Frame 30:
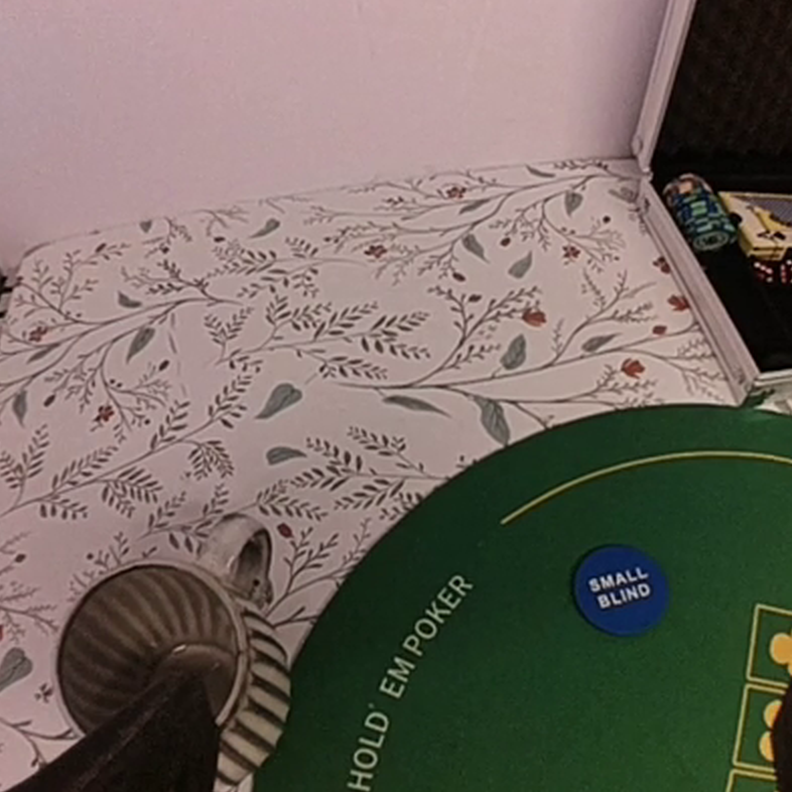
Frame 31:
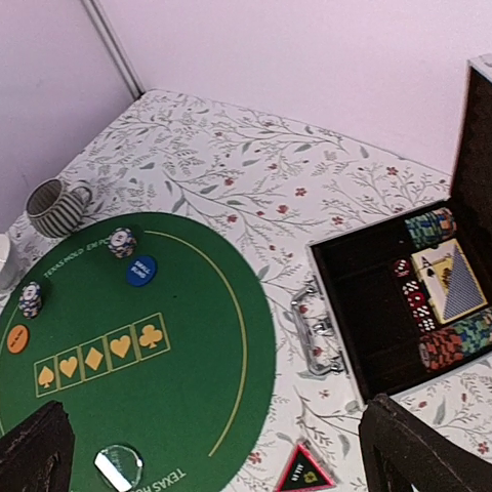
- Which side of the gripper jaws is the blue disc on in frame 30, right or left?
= right
